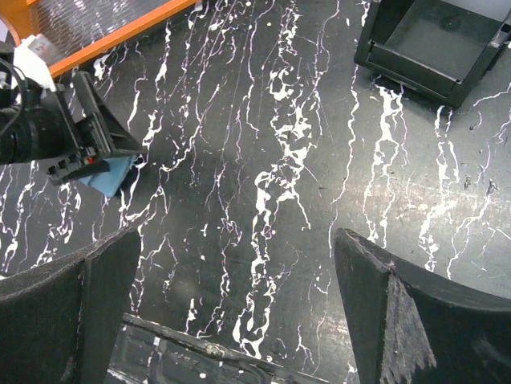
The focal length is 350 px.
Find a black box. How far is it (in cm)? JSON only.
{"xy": [435, 40], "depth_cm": 37.7}
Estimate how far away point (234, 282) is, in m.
0.420
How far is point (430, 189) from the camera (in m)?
0.359
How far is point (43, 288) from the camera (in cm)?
8.3
